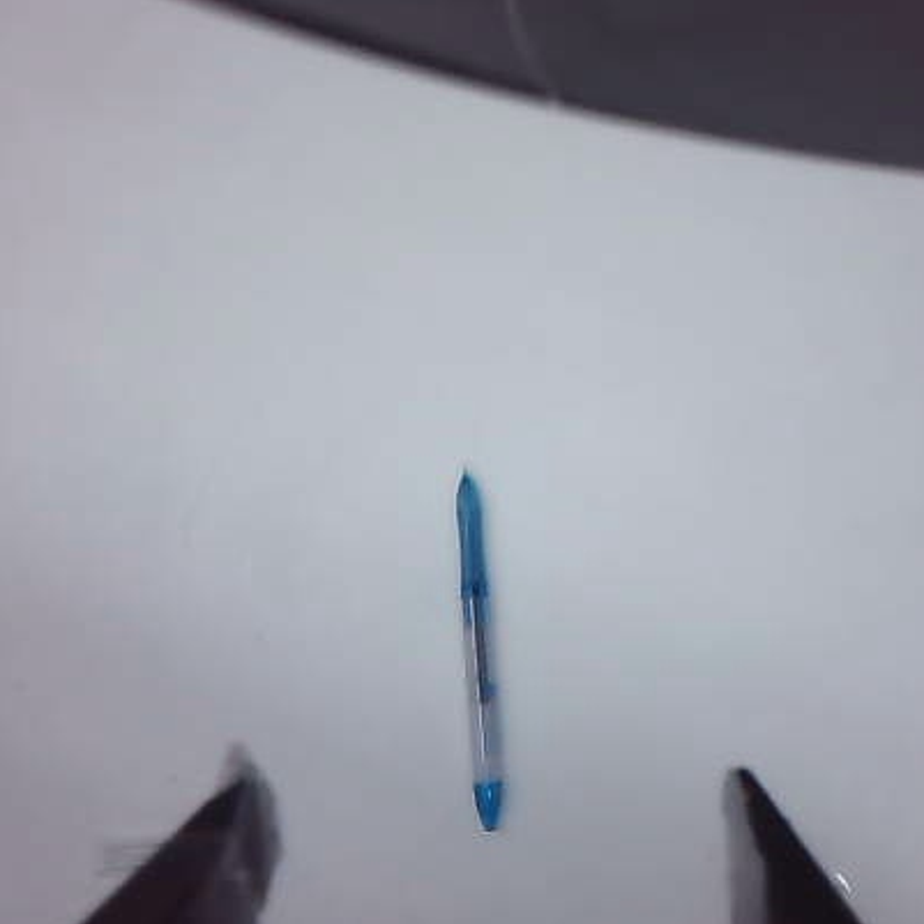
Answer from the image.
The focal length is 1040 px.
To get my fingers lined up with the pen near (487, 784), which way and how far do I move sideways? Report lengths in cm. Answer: Left by 3.7 centimeters.
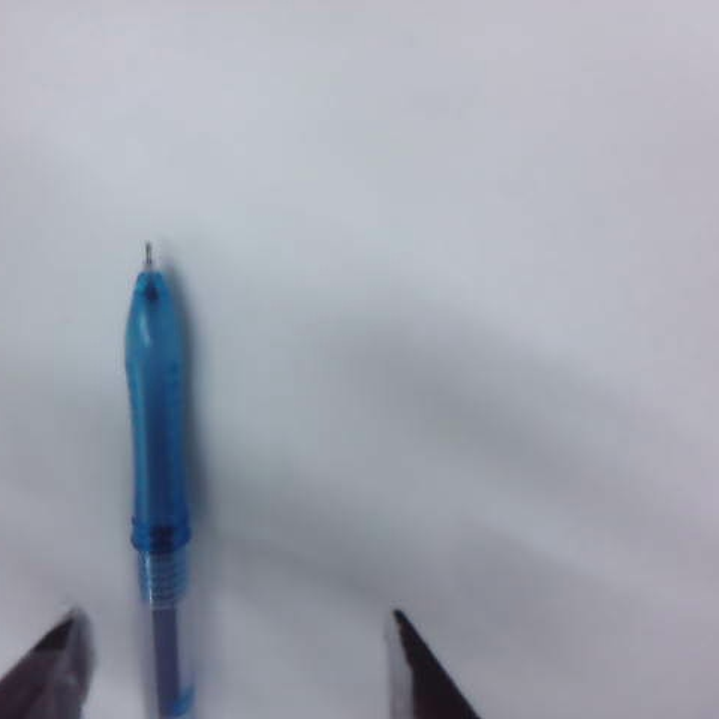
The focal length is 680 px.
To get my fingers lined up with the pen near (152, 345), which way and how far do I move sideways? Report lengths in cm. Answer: Left by 1.8 centimeters.
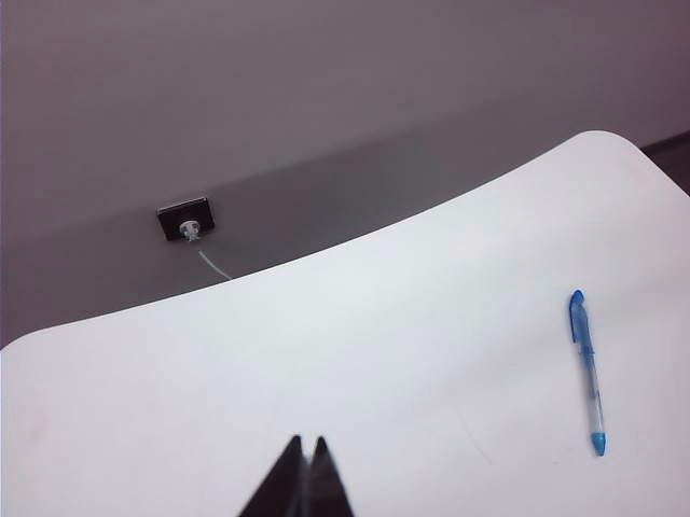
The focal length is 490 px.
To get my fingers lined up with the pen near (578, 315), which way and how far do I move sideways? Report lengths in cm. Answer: Right by 21.7 centimeters.
